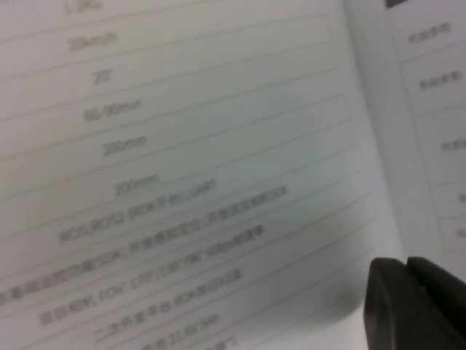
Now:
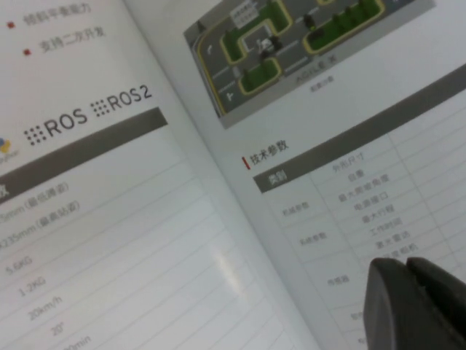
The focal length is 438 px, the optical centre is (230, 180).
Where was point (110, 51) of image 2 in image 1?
out of view
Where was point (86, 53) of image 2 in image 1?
out of view
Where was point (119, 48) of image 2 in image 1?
out of view
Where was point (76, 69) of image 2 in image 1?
out of view
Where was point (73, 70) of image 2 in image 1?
out of view
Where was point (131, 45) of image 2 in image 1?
out of view
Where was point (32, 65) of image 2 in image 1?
out of view
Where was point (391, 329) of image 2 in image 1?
on the gripper
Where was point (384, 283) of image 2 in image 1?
on the gripper
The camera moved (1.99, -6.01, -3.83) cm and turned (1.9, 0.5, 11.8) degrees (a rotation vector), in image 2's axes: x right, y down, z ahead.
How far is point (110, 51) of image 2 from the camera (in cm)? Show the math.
Same point in image 1: out of view, so can't triangulate
Estimated depth ≈ 18.2 cm
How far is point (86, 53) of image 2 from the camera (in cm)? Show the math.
Same point in image 1: out of view, so can't triangulate
Estimated depth ≈ 17.7 cm
